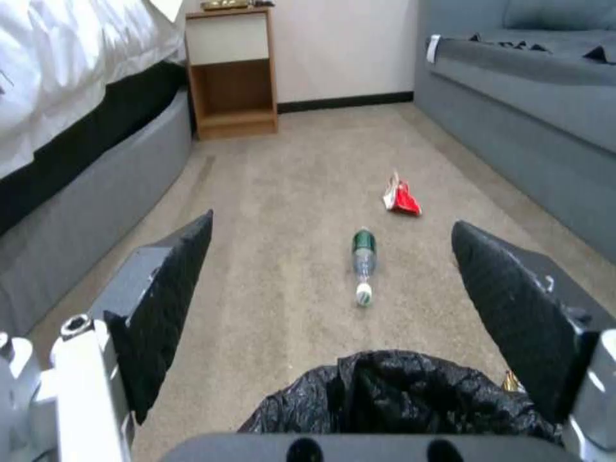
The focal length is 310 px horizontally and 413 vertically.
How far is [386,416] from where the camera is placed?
7.57 inches

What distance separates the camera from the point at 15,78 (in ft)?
1.68

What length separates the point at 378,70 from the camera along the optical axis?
183.5 cm

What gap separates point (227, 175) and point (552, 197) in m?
1.06

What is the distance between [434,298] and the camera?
2.197 feet

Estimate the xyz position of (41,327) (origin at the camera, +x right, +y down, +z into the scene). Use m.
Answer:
(-0.578, 0.158, 0.666)

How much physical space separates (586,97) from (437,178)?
0.43 metres

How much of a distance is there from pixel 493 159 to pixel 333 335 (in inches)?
34.29

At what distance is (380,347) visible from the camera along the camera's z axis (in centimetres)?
58.2

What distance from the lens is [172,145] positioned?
118.8cm

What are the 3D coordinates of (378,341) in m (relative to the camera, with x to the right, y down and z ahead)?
(0.132, 0.158, 0.595)

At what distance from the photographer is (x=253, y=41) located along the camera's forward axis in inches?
56.41

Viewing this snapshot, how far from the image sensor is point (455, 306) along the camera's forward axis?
647 mm

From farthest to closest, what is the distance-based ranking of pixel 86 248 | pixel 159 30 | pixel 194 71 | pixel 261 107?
pixel 261 107 > pixel 194 71 > pixel 159 30 > pixel 86 248

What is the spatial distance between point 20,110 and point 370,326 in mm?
685

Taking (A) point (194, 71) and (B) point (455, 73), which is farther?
(A) point (194, 71)

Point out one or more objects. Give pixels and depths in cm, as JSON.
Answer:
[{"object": "crinkly black bag", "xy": [397, 398], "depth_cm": 19.5}]
